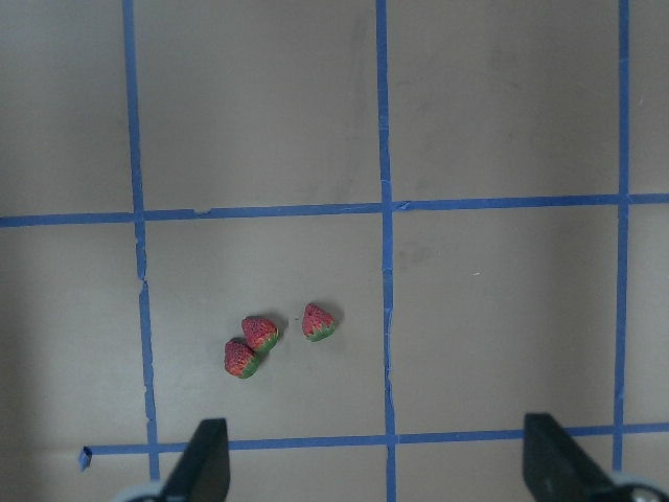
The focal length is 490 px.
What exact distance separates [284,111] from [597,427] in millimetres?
454

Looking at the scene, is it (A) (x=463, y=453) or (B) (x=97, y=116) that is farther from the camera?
(A) (x=463, y=453)

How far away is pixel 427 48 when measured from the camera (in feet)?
1.539

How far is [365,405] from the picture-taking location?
497 mm

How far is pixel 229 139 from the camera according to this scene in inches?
18.62

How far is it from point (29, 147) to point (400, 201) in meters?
0.366

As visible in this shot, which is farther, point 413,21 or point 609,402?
point 609,402

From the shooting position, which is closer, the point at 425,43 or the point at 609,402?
the point at 425,43

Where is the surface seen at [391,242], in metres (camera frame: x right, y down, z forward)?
(0.055, -0.011, 0.484)

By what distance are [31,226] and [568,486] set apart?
51.2cm

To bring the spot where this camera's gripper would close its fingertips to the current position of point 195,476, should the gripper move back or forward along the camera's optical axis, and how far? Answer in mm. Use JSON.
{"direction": "back", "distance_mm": 46}

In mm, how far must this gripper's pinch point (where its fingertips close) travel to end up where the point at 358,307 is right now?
329

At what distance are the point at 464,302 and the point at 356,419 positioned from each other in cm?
16.3

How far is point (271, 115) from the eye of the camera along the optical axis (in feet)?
1.548

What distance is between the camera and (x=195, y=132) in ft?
1.548

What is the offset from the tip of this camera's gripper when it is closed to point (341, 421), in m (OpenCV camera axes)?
(-0.007, 0.116, 0.338)

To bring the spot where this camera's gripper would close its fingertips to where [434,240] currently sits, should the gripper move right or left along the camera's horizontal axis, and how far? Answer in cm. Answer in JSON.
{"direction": "right", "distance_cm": 8.6}

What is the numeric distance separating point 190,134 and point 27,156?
0.161 metres

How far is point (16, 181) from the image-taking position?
0.473 metres

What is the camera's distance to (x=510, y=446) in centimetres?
50.2

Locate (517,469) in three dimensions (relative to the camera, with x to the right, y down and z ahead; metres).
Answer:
(0.190, 0.225, 0.505)

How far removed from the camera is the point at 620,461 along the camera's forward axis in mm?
506

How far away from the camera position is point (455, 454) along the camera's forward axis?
503 millimetres

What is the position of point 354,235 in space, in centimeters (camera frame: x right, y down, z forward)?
(1.9, -1.7, 48.3)

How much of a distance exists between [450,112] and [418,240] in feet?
0.421
